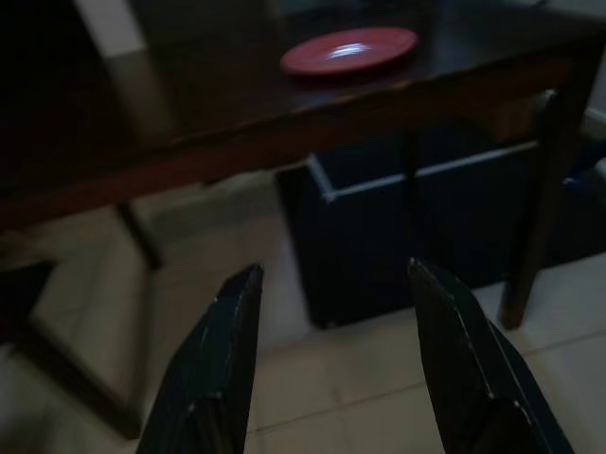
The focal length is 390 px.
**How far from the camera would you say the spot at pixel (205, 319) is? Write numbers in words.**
Eighty-four millimetres.

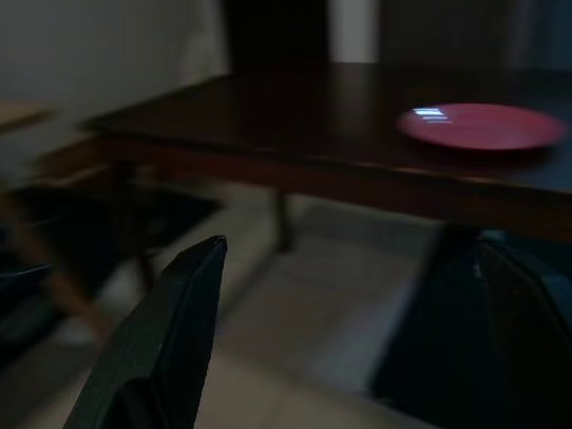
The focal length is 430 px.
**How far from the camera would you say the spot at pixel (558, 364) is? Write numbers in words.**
Seventy-nine millimetres.

